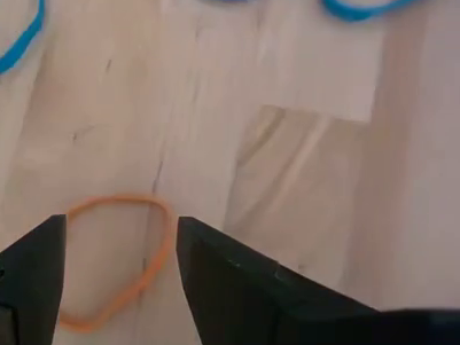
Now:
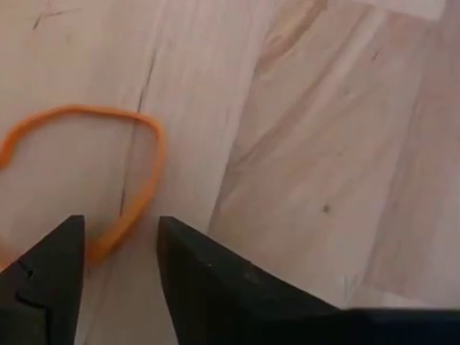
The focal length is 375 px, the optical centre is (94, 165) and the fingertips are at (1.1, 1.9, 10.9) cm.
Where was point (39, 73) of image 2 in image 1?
[79, 173]
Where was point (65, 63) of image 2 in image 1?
[98, 165]
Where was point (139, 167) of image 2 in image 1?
[155, 238]
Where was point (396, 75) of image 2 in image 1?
[342, 162]
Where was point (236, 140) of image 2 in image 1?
[226, 215]
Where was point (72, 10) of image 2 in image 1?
[100, 126]
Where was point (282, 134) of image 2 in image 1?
[261, 210]
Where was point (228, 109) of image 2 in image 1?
[218, 193]
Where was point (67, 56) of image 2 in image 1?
[98, 160]
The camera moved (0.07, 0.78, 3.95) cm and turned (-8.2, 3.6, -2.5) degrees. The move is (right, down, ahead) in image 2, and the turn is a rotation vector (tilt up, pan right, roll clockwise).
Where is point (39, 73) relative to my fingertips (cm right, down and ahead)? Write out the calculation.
In image 1: (79, 173)
Lens distortion: small
Corrected for the turn = (79, 173) rotated by (8.2, -3.6, 2.5) degrees = (56, 118)
Shift in y = 118 - 73 = 45 px
Pixels from centre = 118 - 165 = -47 px
Depth = (focal length * move down - pixels from centre * move ahead) / shift = (375 * 0.78 - (-47) * 3.95) / 45 = (292.5 - (-185.65)) / 45 = 478.15 / 45 = 10.6 cm
Right of the camera = (x - centre x) * depth / focal length = (39 - 94) * 10.6 / 375 = -1.6 cm
Down from the camera = (y - centre y) * depth / focal length = (73 - 165) * 10.6 / 375 = -2.6 cm
Offset = (right, down, depth) - fingertips = (-1.6, -2.6, 10.6) - (1.1, 1.9, 10.9) = (-2.7, -4.5, -0.3) cm
Would closing now pinch that exact spot? no
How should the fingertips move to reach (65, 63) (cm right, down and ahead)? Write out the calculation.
In image 1: (98, 165)
Lens distortion: small
Corrected for the turn = (98, 165) rotated by (8.2, -3.6, 2.5) degrees = (75, 111)
Shift in y = 111 - 63 = 48 px
Pixels from centre = 111 - 165 = -54 px
Depth = (focal length * move down - pixels from centre * move ahead) / shift = (375 * 0.78 - (-54) * 3.95) / 48 = (292.5 - (-213.3)) / 48 = 505.8 / 48 = 10.5 cm
Right of the camera = (x - centre x) * depth / focal length = (65 - 94) * 10.5 / 375 = -0.8 cm
Down from the camera = (y - centre y) * depth / focal length = (63 - 165) * 10.5 / 375 = -2.9 cm
Offset = (right, down, depth) - fingertips = (-0.8, -2.9, 10.5) - (1.1, 1.9, 10.9) = (-1.9, -4.8, -0.4) cm
Would closing now pinch that exact spot? no
